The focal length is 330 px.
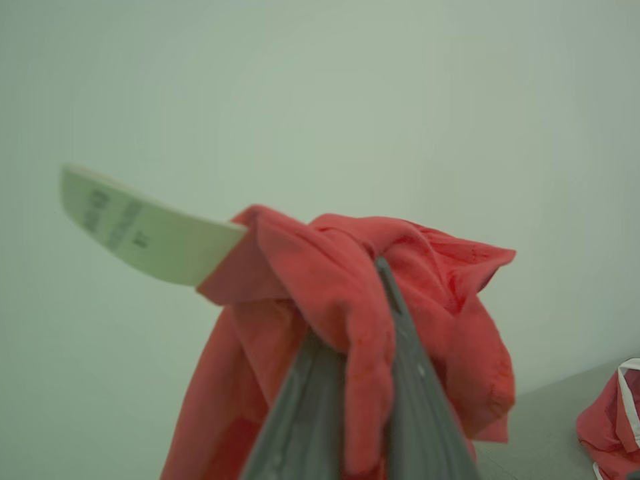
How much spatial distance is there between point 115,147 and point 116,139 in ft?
0.04

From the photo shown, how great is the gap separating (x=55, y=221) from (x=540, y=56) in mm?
1059

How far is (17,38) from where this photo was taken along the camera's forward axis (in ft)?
1.70

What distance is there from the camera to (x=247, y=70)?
60.7 centimetres

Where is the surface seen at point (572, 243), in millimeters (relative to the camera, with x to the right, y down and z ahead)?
(659, 8, 770)

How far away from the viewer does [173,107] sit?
22.70 inches

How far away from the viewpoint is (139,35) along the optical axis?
562 millimetres

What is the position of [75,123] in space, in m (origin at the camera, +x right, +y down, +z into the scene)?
(-0.376, -0.181, 0.541)

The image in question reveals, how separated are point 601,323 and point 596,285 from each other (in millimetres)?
109

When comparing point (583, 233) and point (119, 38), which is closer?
point (119, 38)

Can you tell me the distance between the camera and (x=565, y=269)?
2.522 feet

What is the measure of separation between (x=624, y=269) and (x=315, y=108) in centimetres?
94.3

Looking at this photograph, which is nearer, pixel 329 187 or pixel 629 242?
pixel 329 187

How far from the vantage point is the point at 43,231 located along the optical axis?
20.78 inches

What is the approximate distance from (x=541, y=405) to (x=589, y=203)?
53.5 centimetres

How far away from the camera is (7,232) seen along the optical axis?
515 mm

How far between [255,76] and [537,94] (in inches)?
26.22

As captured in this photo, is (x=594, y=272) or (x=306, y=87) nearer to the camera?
(x=306, y=87)

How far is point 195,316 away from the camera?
0.58 m

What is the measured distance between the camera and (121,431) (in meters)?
0.54

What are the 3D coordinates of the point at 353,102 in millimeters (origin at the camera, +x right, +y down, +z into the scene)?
(67, -275, 656)
